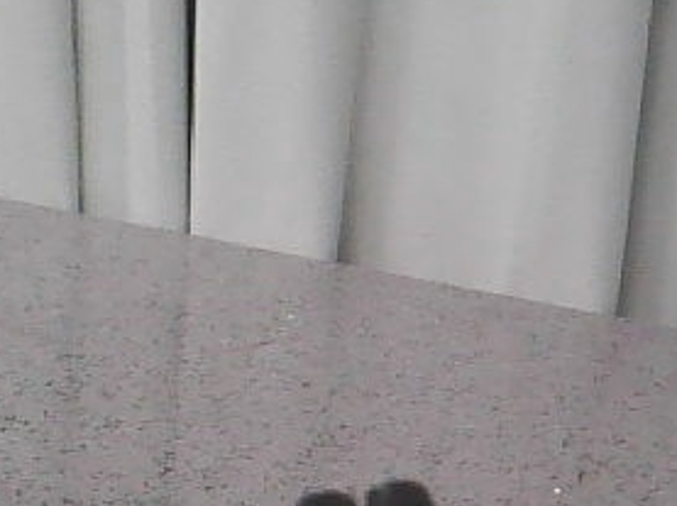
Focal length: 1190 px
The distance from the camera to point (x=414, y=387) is 58 centimetres.
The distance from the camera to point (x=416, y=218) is 72 centimetres.
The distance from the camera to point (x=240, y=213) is 73 centimetres.
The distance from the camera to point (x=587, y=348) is 64 centimetres.
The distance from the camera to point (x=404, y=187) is 72 centimetres.
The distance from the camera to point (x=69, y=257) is 70 centimetres.
